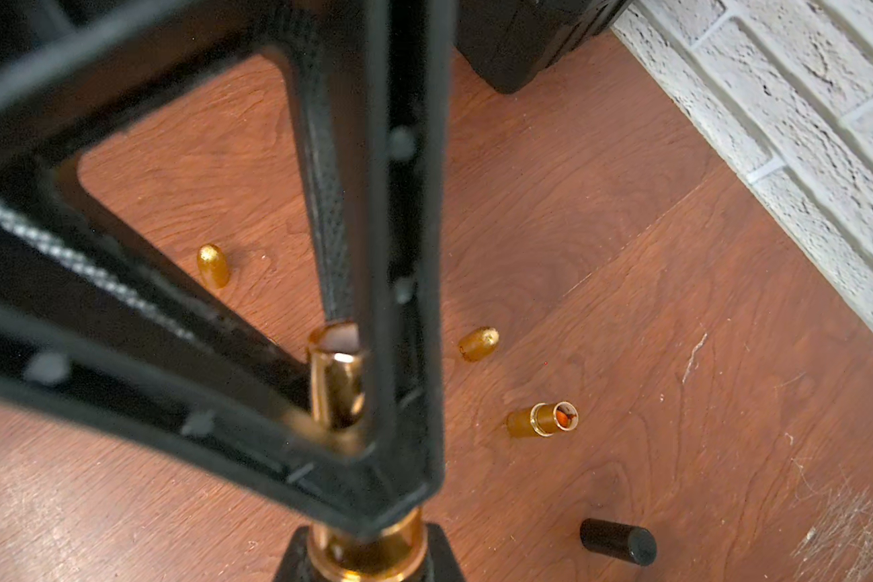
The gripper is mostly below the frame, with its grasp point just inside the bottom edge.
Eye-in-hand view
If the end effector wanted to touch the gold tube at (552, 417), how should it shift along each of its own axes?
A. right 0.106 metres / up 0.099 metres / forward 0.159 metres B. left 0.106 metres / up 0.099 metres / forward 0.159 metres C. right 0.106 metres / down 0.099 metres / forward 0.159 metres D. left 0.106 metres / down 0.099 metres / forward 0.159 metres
C. right 0.106 metres / down 0.099 metres / forward 0.159 metres
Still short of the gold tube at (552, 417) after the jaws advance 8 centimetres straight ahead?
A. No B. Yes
B. Yes
